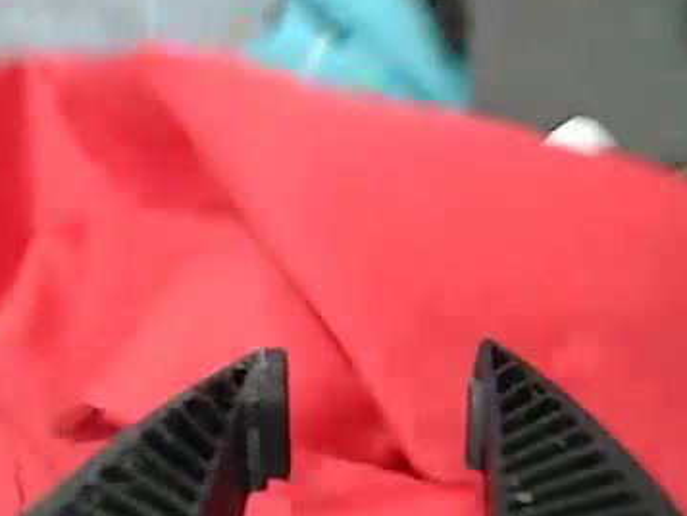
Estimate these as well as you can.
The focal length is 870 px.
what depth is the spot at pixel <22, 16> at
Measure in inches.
About 10.7 in from the camera.
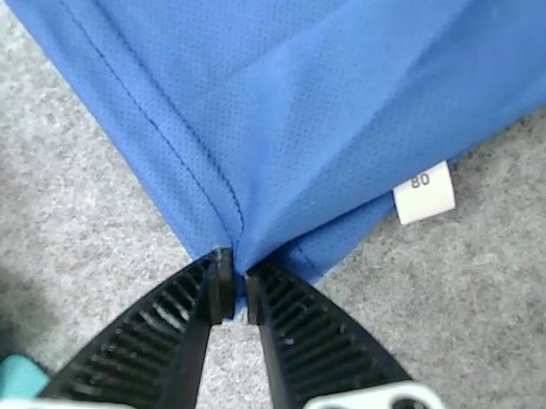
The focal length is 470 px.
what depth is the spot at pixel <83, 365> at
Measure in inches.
About 3.4 in from the camera.
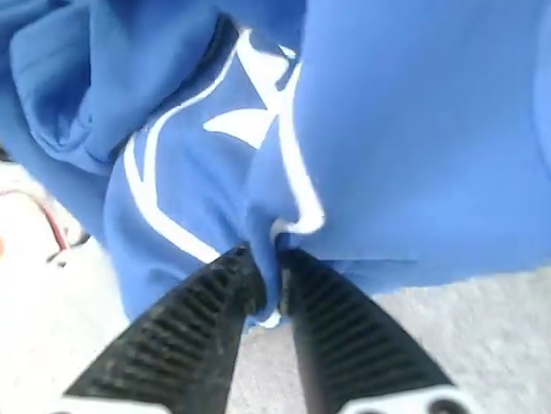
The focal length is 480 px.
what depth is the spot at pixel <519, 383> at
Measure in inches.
About 8.7 in from the camera.
